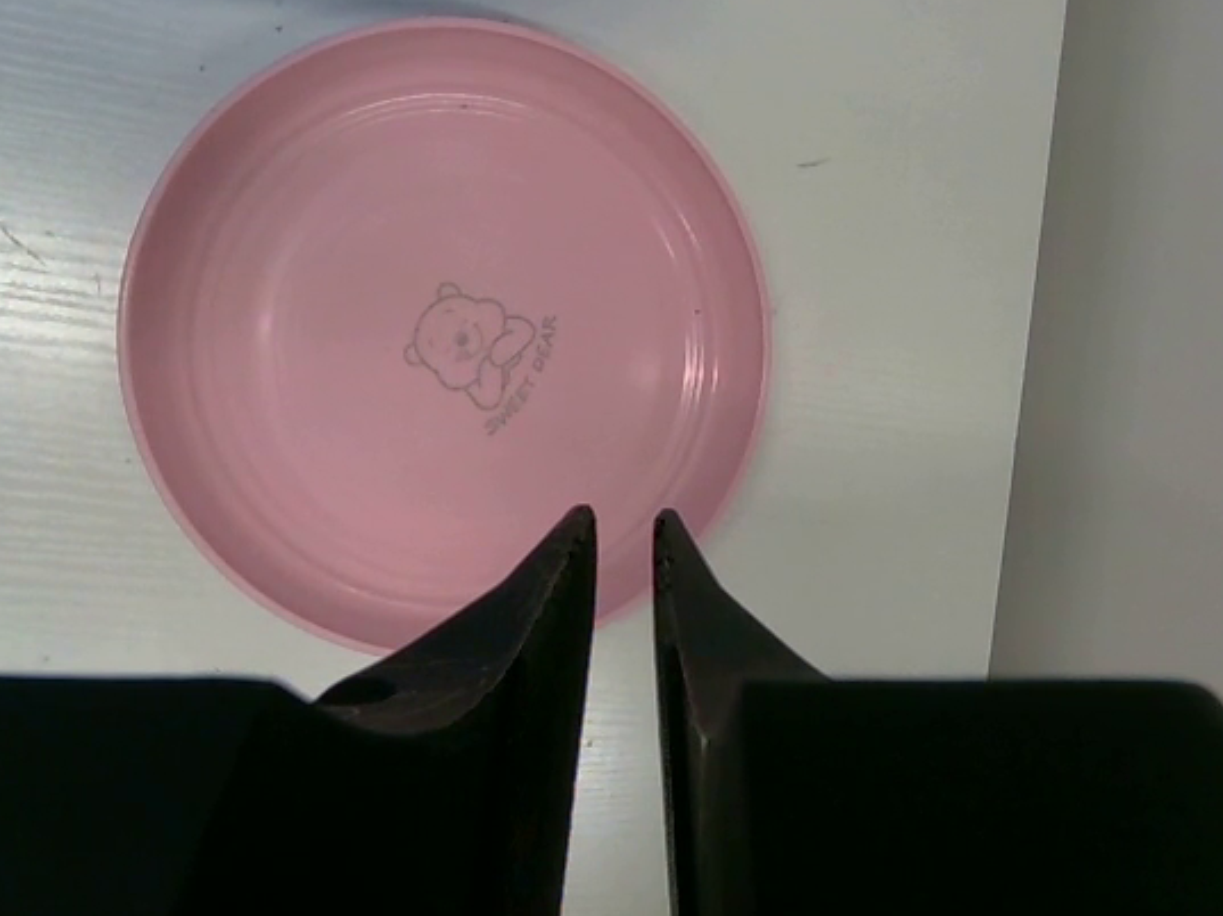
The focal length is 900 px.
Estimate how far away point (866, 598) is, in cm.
35.7
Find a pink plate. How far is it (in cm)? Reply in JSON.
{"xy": [447, 329], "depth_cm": 29.5}
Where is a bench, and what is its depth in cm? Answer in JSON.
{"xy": [866, 101], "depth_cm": 34.7}
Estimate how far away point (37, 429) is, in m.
0.261
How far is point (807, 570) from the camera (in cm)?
34.7
